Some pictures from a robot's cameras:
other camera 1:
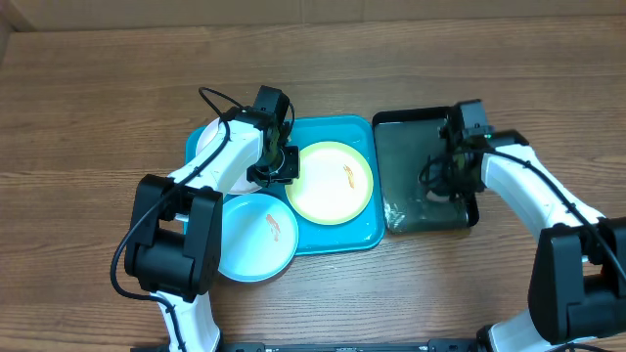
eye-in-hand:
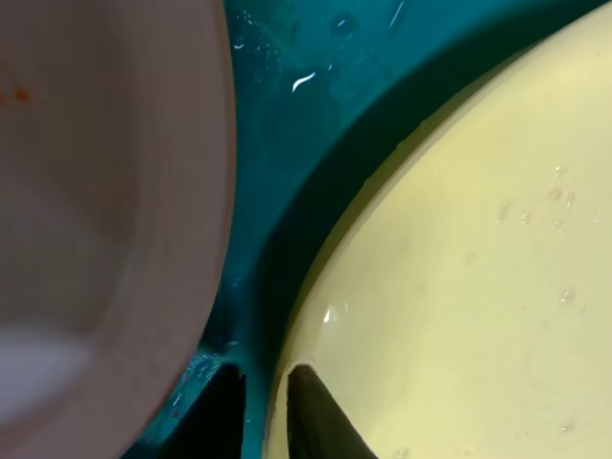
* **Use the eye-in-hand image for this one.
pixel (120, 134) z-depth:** 7.3cm
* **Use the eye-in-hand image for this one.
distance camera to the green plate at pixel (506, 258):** 10.8cm
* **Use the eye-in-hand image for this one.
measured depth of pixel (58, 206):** 7.7cm
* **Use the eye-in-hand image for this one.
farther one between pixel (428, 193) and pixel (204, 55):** pixel (428, 193)
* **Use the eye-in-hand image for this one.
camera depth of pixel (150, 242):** 8.1cm
